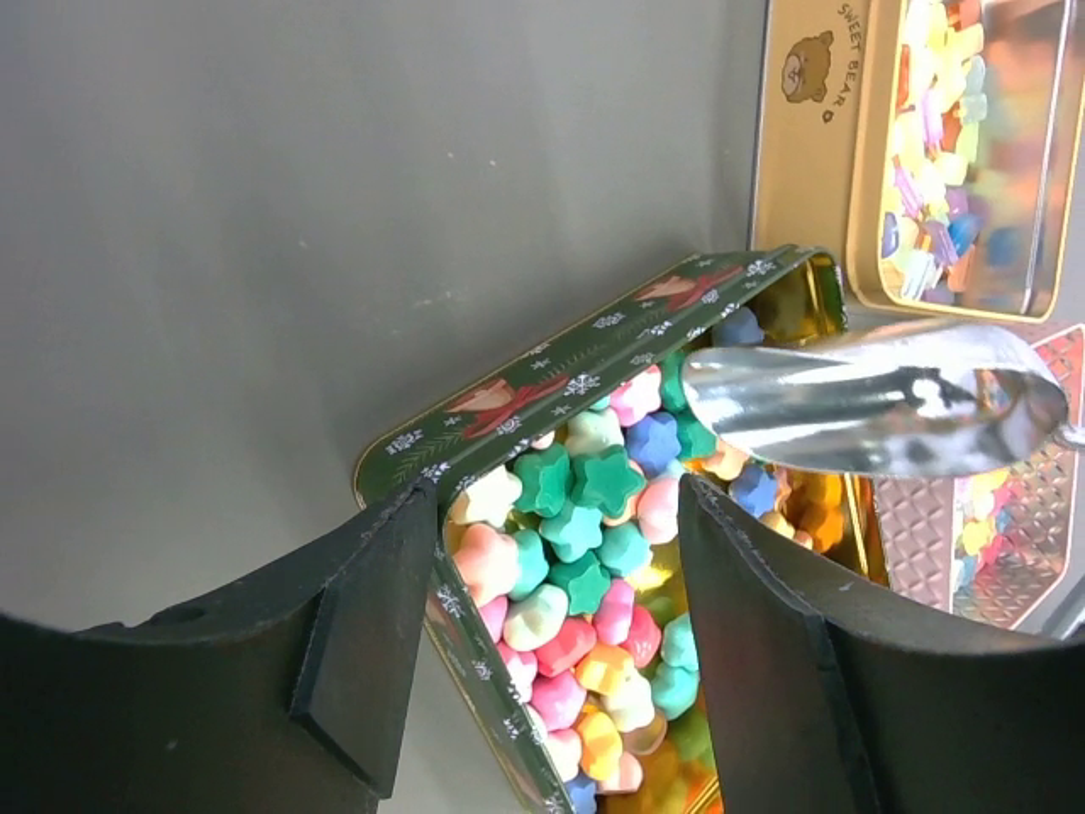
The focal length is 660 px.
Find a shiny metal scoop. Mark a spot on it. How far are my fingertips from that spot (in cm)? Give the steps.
Where the fingertips would meet: pixel (555, 493), depth ≈ 14.9 cm
Shiny metal scoop: pixel (924, 397), depth ≈ 19.9 cm
Forward = object depth - fingertip depth = 19.9 - 14.9 = 5.0 cm
Right of the fingertips ≈ 11.2 cm
Down from the fingertips ≈ -2.2 cm
Distance = √(forward² + right² + down²) = √(5.0² + 11.2² + (-2.2)²) = 12.5 cm
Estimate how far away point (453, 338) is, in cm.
20.5
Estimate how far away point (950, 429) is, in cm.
19.9
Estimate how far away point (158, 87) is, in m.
0.15
